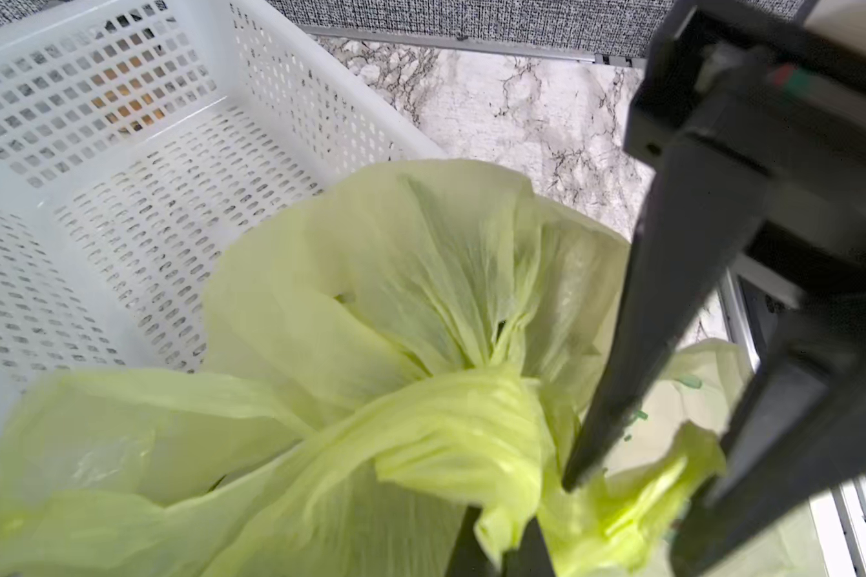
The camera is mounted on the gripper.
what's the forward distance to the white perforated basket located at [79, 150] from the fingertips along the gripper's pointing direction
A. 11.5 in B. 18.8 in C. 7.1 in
A. 11.5 in
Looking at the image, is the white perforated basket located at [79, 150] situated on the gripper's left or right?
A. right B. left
B. left
